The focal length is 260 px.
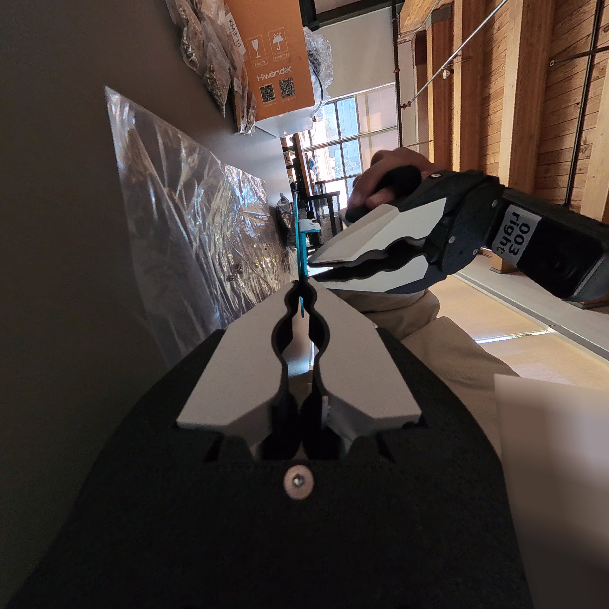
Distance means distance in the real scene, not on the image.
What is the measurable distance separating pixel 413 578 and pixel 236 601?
0.087 ft

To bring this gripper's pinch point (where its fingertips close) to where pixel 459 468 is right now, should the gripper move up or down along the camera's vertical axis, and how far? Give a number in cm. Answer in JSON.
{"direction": "down", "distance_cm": 5.0}

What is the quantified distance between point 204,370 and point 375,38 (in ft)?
23.66

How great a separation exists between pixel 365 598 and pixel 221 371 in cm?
5.8

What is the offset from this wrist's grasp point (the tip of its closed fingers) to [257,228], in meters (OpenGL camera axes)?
(-0.052, 0.070, -0.131)

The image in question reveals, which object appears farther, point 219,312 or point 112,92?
point 219,312

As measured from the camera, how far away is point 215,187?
179mm

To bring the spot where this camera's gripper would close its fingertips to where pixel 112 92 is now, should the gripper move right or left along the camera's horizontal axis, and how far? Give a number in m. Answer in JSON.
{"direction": "left", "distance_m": 0.060}

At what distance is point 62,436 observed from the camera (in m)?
0.07

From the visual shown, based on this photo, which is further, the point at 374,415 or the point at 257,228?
the point at 257,228

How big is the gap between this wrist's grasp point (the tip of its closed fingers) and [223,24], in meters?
0.24

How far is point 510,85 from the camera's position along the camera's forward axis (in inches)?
114.25

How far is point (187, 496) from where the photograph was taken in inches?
1.87

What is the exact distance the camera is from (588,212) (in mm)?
2283

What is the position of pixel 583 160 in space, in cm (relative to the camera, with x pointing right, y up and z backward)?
(279.4, 144.1, -255.9)

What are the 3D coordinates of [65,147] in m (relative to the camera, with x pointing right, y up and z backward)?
(-0.074, 0.048, -0.079)

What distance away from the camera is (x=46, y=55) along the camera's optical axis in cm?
7.7

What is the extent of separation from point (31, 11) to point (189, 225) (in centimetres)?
7.6

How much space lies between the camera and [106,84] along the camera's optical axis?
0.10 metres

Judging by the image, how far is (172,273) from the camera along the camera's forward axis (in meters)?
0.11

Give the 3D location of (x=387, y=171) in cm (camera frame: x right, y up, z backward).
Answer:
(6.8, 10.9, -21.0)

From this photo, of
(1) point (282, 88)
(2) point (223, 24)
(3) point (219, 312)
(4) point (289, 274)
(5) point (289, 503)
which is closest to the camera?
(5) point (289, 503)

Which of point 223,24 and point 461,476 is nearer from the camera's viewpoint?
point 461,476

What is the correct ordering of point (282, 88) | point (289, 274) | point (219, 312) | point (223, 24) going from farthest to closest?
point (289, 274) → point (282, 88) → point (223, 24) → point (219, 312)

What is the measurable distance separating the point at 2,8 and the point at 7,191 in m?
0.05

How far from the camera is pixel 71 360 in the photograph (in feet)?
0.23

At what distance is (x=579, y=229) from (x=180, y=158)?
0.22 m
